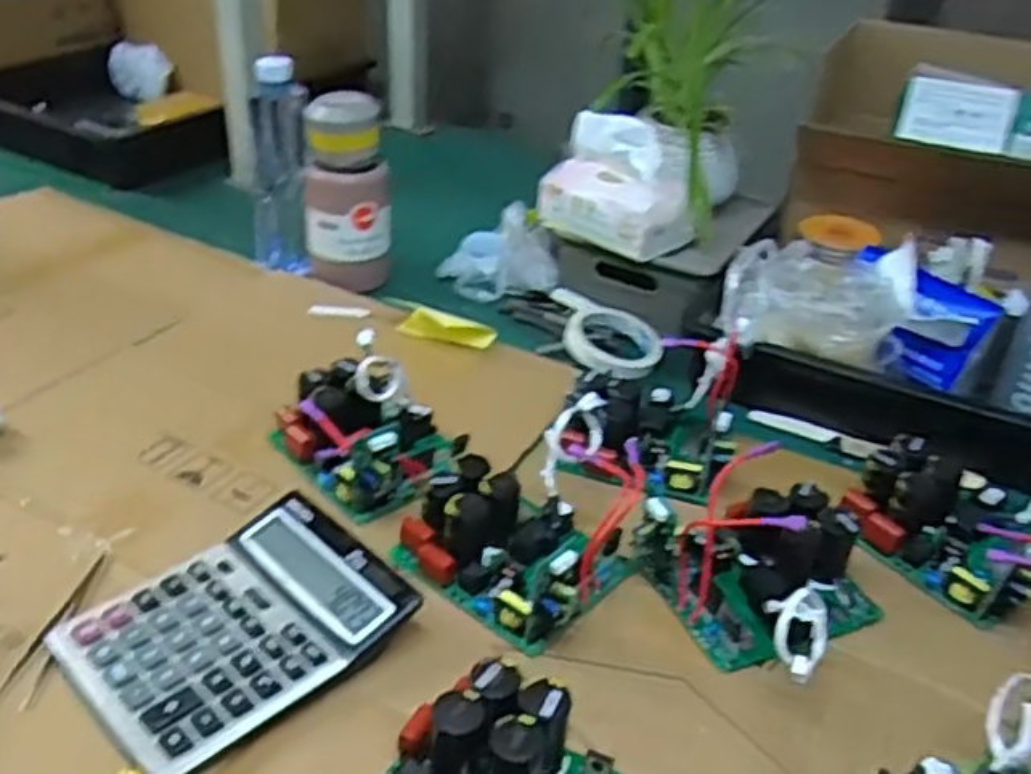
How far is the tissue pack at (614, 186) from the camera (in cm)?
96.9
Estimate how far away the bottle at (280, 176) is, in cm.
103.7
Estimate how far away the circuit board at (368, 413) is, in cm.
76.3
